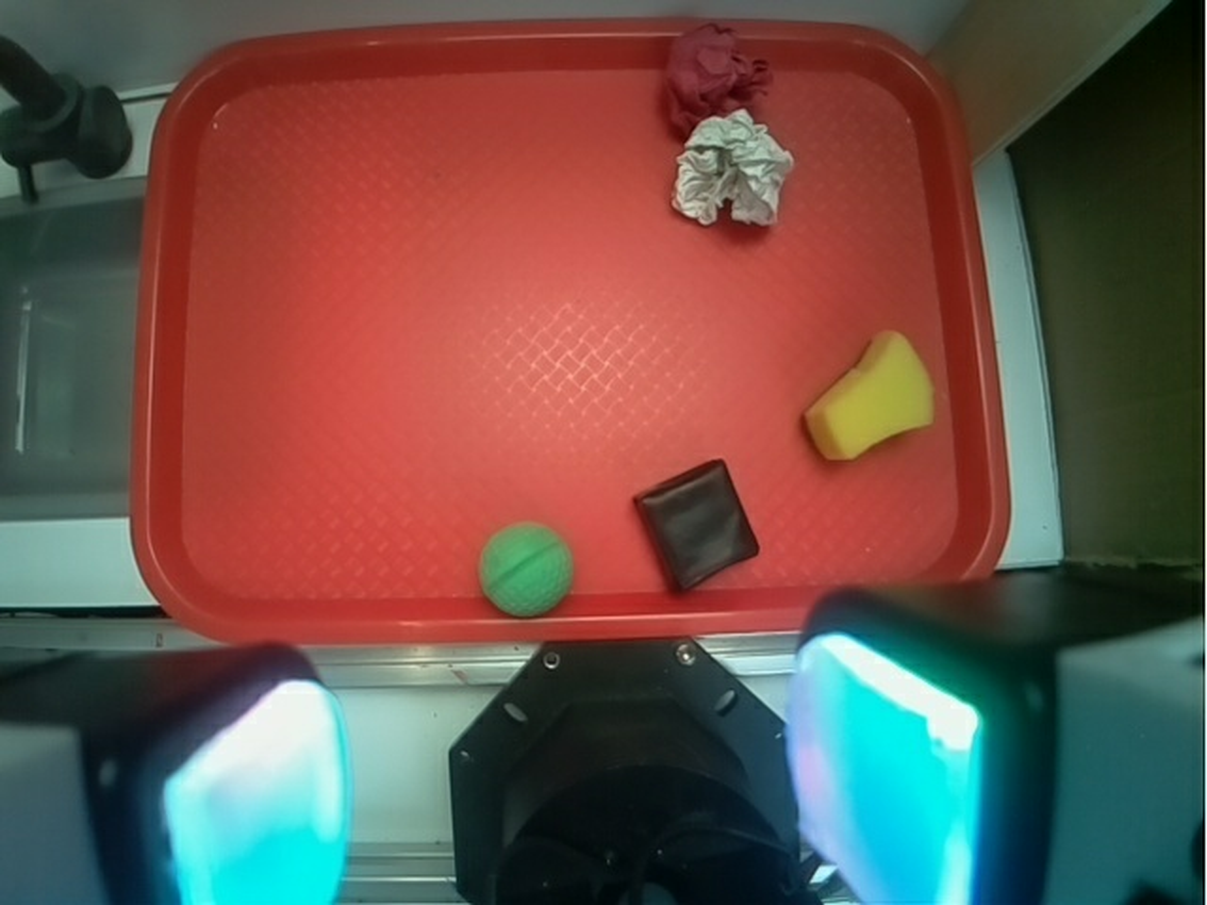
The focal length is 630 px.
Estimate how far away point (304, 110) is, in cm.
30.2
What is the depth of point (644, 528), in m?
0.286
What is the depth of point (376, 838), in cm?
27.6
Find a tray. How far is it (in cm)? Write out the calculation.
Pixel: (470, 302)
Edge pixels: (138, 339), (988, 322)
Size in pixels = √((988 - 138)² + (339 - 322)²) = 850 px
Real size ≈ 40.0 cm
Distance from the camera = focal length · real size / size in pixels = 630 · 40.0 / 850 = 29.6 cm
